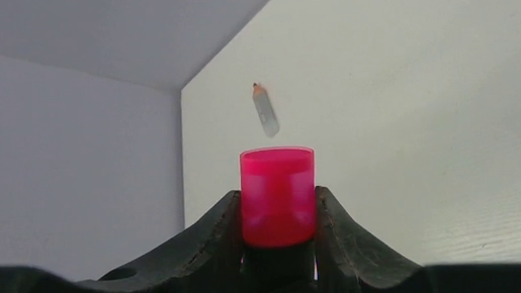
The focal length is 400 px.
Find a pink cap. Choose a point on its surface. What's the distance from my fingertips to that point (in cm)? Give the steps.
Where the fingertips would meet: at (279, 198), depth: about 14.9 cm
Pink cap: at (278, 203), depth: about 13.5 cm
Forward = object depth - fingertip depth = 13.5 - 14.9 = -1.4 cm
Right of the fingertips: about 0.0 cm
Down from the fingertips: about 0.0 cm
Total distance = sqrt(forward^2 + right^2 + down^2) = sqrt((-1.4)^2 + 0.0^2 + 0.0^2) = 1.4 cm
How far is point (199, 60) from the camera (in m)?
0.771
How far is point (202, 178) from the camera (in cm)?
73.3
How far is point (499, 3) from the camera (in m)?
0.348
